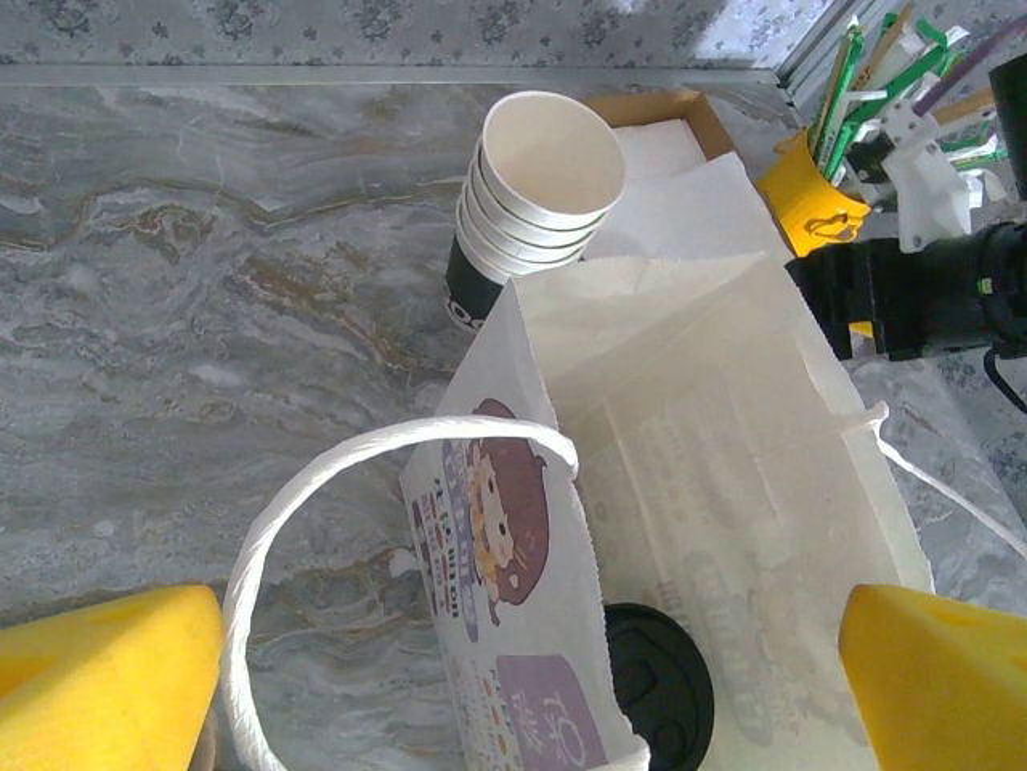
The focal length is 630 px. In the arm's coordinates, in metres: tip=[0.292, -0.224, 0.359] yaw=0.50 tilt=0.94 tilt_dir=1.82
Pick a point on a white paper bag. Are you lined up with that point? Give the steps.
White paper bag: pixel (722, 434)
Spot straight below the gripper: (350, 672)
Error right in the image ~ 0.140 m
Error up in the image ~ 0.097 m
Image right, in the arm's axes = (cos(yaw), sin(yaw)) = (cos(0.50), sin(0.50)) = (0.878, 0.479)
Image up, in the arm's axes = (-sin(yaw), cos(yaw)) = (-0.479, 0.878)
Move = error right * image right + error up * image up = 0.140 * (0.878, 0.479) + 0.097 * (-0.479, 0.878) = (0.076, 0.152) m
Goal = tip + move = (0.292, -0.224) + (0.076, 0.152) = (0.368, -0.072) m
Distance to move = sqrt(0.076**2 + 0.152**2) = 0.170 m
Lined up (within 0.02 m)? 0.170 >= 0.02, so no
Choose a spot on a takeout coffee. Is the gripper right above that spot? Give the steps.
Takeout coffee: pixel (658, 683)
Spot straight below the gripper: (350, 672)
Error right in the image ~ 0.136 m
Error up in the image ~ -0.006 m
Image right, in the arm's axes = (cos(yaw), sin(yaw)) = (cos(0.50), sin(0.50)) = (0.878, 0.479)
Image up, in the arm's axes = (-sin(yaw), cos(yaw)) = (-0.479, 0.878)
Move = error right * image right + error up * image up = 0.136 * (0.878, 0.479) + (-0.006) * (-0.479, 0.878) = (0.122, 0.060) m
Goal = tip + move = (0.292, -0.224) + (0.122, 0.060) = (0.414, -0.164) m
Distance to move = sqrt(0.122**2 + 0.060**2) = 0.136 m
Lined up (within 0.02 m)? 0.136 >= 0.02, so no
